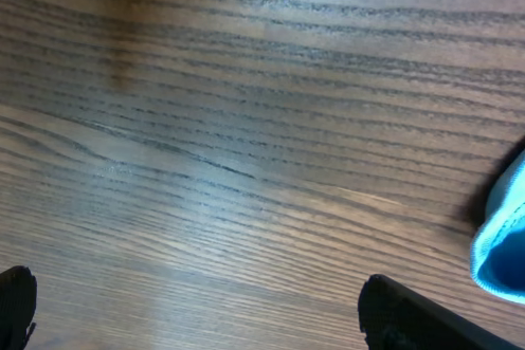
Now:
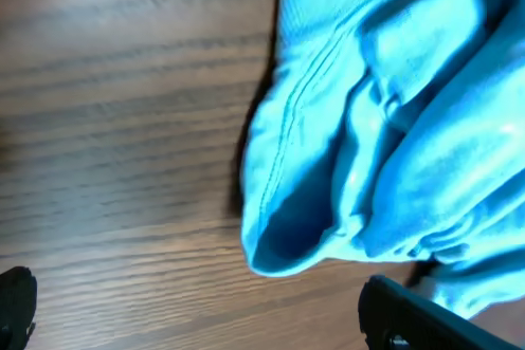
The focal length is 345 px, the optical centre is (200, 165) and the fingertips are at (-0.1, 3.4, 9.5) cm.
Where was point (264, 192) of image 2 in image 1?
[518, 207]
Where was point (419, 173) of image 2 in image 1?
out of view
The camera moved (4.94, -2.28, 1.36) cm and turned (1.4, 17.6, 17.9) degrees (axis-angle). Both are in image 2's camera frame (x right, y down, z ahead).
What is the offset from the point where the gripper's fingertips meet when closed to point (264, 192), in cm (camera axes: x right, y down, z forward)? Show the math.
In image 1: (518, 207)
Lens distortion: small
With the camera's turn undone = (518, 207) rotated by (-1.4, -17.6, -17.9) degrees = (362, 140)
Shift in x = 362 - 264 = 98 px
Pixels from centre = 362 - 200 = 162 px
Depth = (focal length * move right - pixels from centre * move ahead) / shift = (345 * 4.94 - 162 * 1.36) / 98 = (1704.3 - 220.32) / 98 = 1483.98 / 98 = 15.1 cm
Right of the camera = (x - centre x) * depth / focal length = (264 - 200) * 15.1 / 345 = 2.8 cm
Down from the camera = (y - centre y) * depth / focal length = (192 - 165) * 15.1 / 345 = 1.2 cm
Offset = (right, down, depth) - fingertips = (2.8, 1.2, 15.1) - (-0.1, 3.4, 9.5) = (2.9, -2.2, 5.6) cm
Between the fingers? no
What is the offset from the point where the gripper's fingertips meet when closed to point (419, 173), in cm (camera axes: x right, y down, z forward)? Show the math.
In image 1: out of view, so can't triangulate
Depth by eye ≈ 15.7 cm
Right of the camera = (x - centre x) * depth / focal length = (419 - 200) * 15.7 / 345 = 10.0 cm
Down from the camera = (y - centre y) * depth / focal length = (173 - 165) * 15.7 / 345 = 0.4 cm
Offset = (right, down, depth) - fingertips = (10.0, 0.4, 15.7) - (-0.1, 3.4, 9.5) = (10.1, -3.0, 6.2) cm
Between the fingers? no
